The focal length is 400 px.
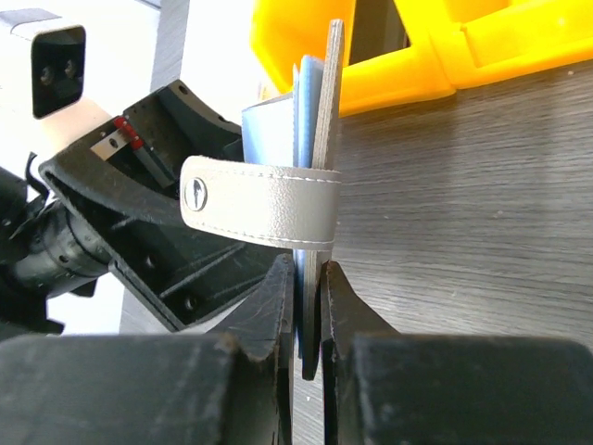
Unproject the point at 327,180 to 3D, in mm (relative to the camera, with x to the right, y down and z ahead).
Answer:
(8, -11, 103)

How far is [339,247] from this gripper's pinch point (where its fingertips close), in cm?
14.0

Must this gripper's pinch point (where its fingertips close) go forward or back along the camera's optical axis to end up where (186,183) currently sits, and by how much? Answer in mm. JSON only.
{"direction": "back", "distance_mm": 32}

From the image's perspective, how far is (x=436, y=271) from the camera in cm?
22.1

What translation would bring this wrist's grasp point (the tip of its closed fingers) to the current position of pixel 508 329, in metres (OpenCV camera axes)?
(0.097, 0.034, 0.037)

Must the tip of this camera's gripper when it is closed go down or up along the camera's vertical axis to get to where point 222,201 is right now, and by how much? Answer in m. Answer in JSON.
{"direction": "up", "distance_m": 0.023}

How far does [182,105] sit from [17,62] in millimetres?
92

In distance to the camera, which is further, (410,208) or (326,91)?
(410,208)

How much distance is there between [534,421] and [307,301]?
0.087 metres

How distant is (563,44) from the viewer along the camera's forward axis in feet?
0.487

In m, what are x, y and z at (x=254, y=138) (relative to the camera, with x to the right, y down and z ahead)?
(-0.022, -0.044, 0.212)

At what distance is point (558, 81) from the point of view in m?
0.180

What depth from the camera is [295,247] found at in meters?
0.106

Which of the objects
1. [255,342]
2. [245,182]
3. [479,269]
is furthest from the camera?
[479,269]

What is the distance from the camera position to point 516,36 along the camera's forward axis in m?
0.157

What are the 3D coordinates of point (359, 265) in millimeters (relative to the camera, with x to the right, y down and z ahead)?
(43, 29, 268)

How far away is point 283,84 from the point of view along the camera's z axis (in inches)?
10.65

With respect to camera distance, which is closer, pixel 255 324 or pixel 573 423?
pixel 573 423

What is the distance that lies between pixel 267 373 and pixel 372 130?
0.760 feet

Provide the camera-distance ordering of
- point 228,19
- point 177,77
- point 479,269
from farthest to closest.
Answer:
point 177,77 > point 228,19 > point 479,269

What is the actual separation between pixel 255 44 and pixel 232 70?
0.127 meters

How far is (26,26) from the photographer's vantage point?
184 millimetres

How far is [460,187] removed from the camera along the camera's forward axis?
0.216 m

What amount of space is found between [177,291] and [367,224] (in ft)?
0.429

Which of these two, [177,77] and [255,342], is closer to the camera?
[255,342]

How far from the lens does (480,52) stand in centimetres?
16.9

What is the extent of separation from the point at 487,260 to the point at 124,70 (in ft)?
2.435
